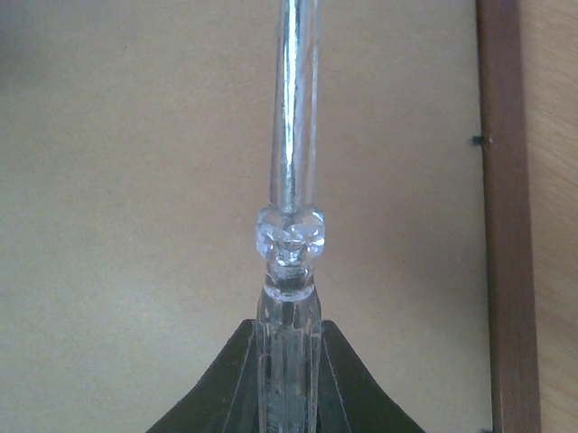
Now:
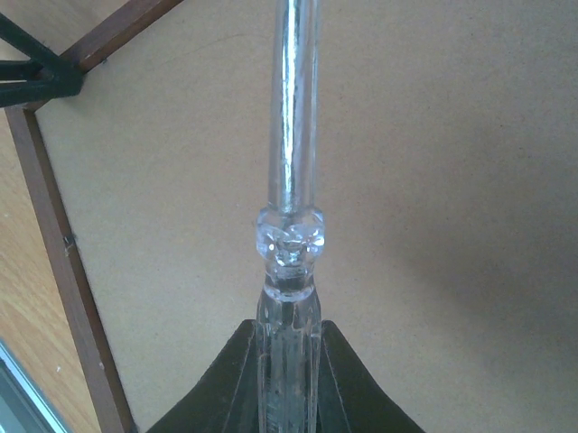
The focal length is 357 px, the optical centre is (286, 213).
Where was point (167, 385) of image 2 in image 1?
[115, 411]
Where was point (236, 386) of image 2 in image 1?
on the gripper
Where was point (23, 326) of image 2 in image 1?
out of view
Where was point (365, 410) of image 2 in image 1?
on the gripper
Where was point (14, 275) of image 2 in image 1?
out of view
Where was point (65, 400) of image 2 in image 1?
out of view
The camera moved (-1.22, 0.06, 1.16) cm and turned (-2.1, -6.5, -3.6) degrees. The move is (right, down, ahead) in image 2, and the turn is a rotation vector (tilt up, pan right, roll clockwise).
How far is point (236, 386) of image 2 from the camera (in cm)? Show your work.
In image 1: it moves with the camera, so can't triangulate
Depth ≈ 5.9 cm
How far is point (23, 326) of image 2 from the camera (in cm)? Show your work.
In image 1: out of view, so can't triangulate
Depth ≈ 23.7 cm
